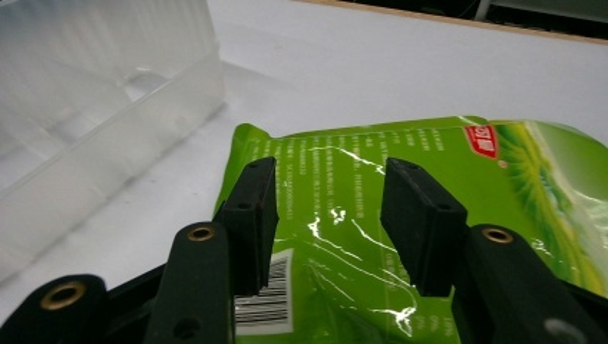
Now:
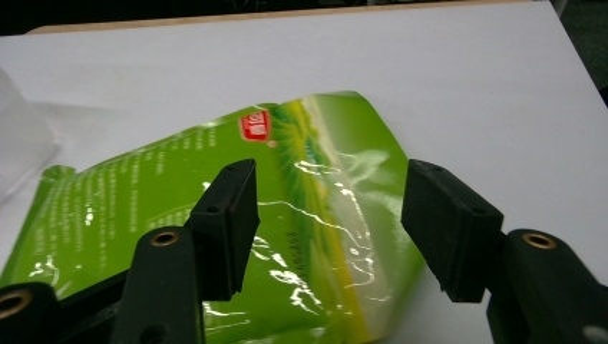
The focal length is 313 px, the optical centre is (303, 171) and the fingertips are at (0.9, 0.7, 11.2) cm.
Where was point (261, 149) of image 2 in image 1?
[492, 167]
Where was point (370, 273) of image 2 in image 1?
out of view
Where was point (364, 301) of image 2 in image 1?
out of view
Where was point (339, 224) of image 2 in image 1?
[601, 274]
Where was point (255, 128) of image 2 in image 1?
[483, 142]
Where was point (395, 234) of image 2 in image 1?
out of view
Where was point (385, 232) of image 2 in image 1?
out of view
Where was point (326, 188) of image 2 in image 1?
[572, 229]
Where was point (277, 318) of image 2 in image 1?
out of view
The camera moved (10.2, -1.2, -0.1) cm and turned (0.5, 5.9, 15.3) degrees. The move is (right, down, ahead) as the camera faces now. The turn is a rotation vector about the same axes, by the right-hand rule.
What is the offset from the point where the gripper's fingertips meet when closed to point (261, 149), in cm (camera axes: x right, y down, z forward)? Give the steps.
In image 1: (492, 167)
Lens distortion: small
Corrected for the turn = (492, 167) rotated by (-0.5, -5.9, -15.3) degrees = (444, 127)
Shift in x = 444 - 261 = 183 px
Pixels from centre = 444 - 303 = 141 px
Depth = (focal length · move right - pixels from centre · move ahead) / shift = (313 · 10.2 - 141 · (-0.1)) / 183 = (3192.6 - (-14.1)) / 183 = 3206.7 / 183 = 17.5 cm
Right of the camera = (x - centre x) · depth / focal length = (261 - 303) · 17.5 / 313 = -2.3 cm
Down from the camera = (y - centre y) · depth / focal length = (149 - 171) · 17.5 / 313 = -1.2 cm
Offset = (right, down, depth) - fingertips = (-2.3, -1.2, 17.5) - (0.9, 0.7, 11.2) = (-3.2, -1.9, 6.3) cm
Would closing now pinch that exact spot? no
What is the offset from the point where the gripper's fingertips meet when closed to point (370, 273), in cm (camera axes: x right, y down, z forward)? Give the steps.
In image 1: out of view, so can't triangulate
Depth ≈ 13.9 cm
Right of the camera = (x - centre x) · depth / focal length = (370 - 303) · 13.9 / 313 = 3.0 cm
Down from the camera = (y - centre y) · depth / focal length = (273 - 171) · 13.9 / 313 = 4.5 cm
Offset = (right, down, depth) - fingertips = (3.0, 4.5, 13.9) - (0.9, 0.7, 11.2) = (2.1, 3.8, 2.7) cm
Would closing now pinch that exact spot? no
